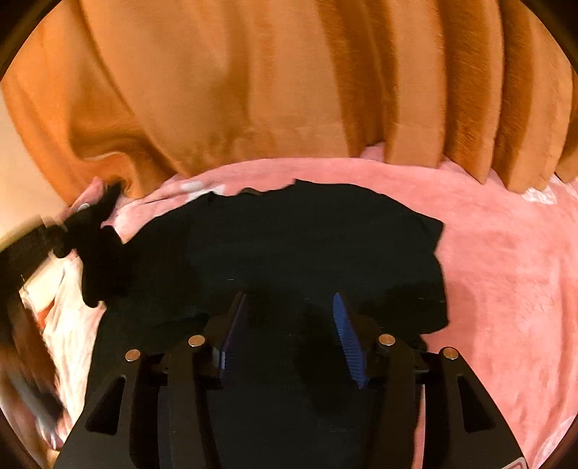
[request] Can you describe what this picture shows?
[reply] A black buttoned garment is spread out on a pink floral cloth in front of an orange curtain, with a blurry dark shape at the left edge.
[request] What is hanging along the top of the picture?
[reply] An orange curtain
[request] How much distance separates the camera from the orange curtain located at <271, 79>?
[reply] ~21.9 cm
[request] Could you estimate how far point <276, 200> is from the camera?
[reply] ~28.3 cm
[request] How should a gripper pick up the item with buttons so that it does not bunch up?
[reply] Pinch an edge and lift gently
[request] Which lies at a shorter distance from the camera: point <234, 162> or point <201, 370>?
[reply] point <201, 370>
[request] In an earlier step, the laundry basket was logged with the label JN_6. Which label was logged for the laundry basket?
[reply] JN_6
